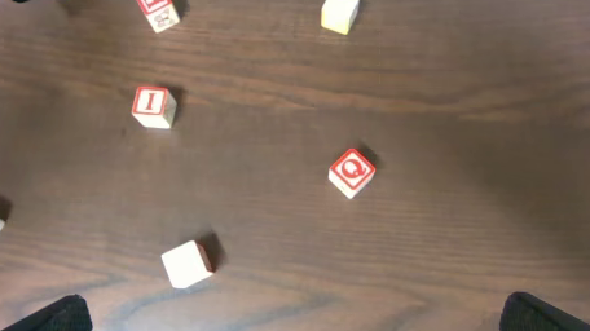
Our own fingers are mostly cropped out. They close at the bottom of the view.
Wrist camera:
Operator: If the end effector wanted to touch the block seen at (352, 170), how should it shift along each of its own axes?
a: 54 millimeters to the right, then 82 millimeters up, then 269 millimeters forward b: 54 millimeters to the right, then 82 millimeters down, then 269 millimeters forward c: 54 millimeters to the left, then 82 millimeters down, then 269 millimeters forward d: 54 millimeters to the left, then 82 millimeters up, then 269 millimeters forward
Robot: b
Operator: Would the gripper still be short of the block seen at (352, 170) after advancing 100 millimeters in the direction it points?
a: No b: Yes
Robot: b
